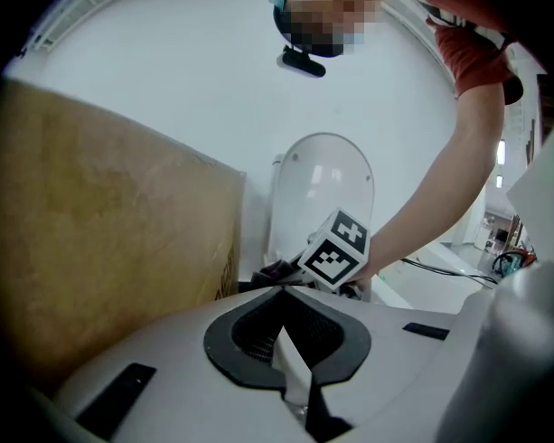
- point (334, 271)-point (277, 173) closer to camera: Point (334, 271)
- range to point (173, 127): 16.8 in
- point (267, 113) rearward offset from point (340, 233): 13.0 in
